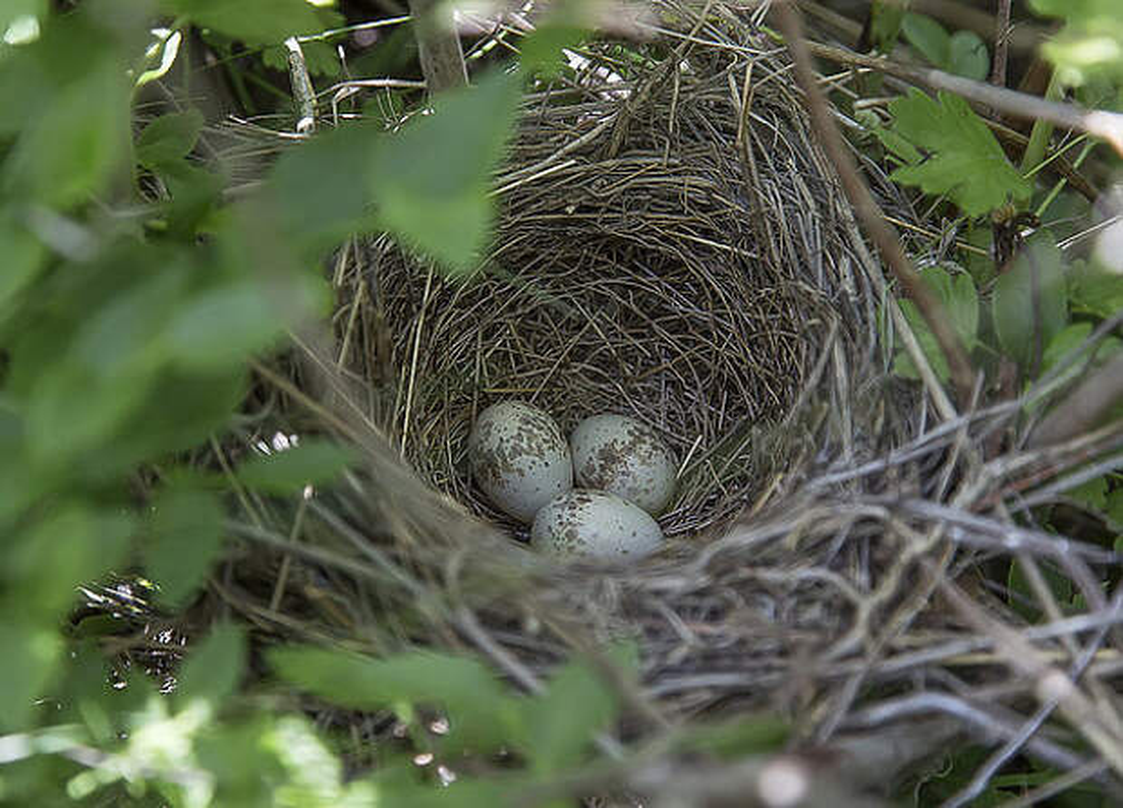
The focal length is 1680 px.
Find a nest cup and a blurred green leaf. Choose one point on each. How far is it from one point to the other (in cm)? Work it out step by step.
Nest cup: pixel (633, 285), depth ~ 35.4 cm
Blurred green leaf: pixel (404, 687), depth ~ 21.3 cm
Gap in the image plane ~ 7.1 cm
Depth gap = 35.4 - 21.3 = 14.1 cm
Straight-line distance = sqrt(gap in the image plane**2 + depth gap**2) = sqrt(7.1**2 + 14.1**2) = 15.8 cm
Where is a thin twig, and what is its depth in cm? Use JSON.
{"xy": [301, 87], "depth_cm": 31.1}
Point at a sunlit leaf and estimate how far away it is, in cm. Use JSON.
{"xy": [1031, 299], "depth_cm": 26.6}
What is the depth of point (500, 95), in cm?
20.1
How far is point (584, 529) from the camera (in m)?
0.319
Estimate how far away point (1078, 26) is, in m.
0.235
